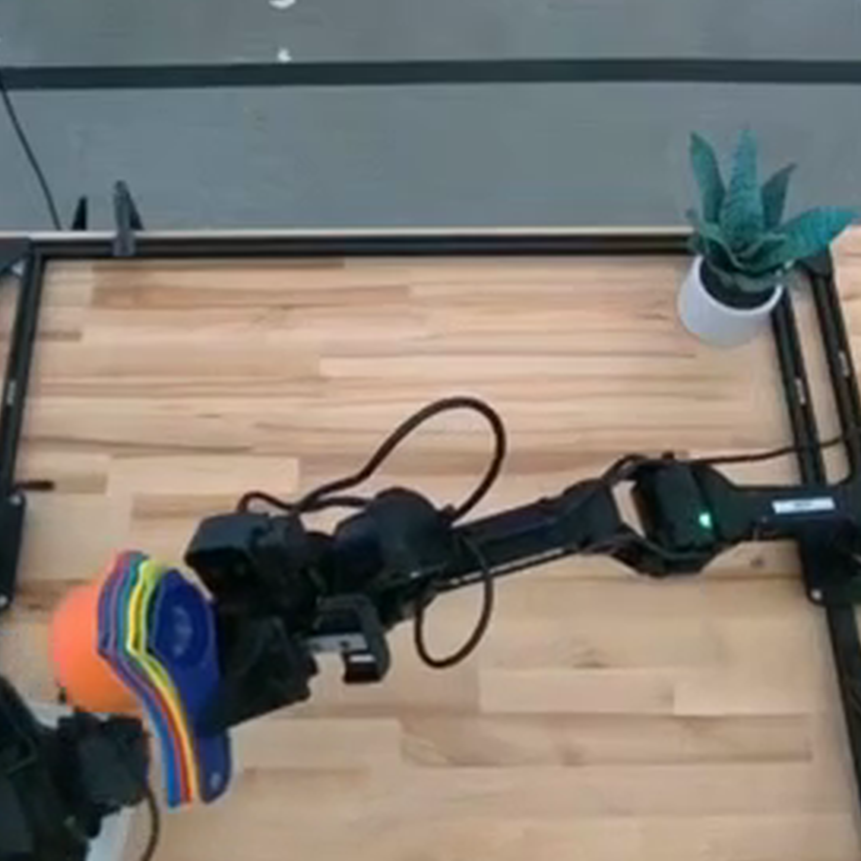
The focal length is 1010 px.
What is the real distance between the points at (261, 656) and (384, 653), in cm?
7.6
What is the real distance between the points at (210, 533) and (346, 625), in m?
0.103
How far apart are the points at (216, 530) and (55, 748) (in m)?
0.290
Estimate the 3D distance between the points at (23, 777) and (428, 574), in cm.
32.6
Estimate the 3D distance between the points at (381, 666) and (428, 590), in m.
0.175
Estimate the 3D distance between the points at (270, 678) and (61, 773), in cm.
28.4
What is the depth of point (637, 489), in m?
0.802
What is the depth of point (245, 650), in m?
0.605
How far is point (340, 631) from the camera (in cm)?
61.6
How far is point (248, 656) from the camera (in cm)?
59.9
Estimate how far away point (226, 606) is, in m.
0.656
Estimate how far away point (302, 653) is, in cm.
62.1
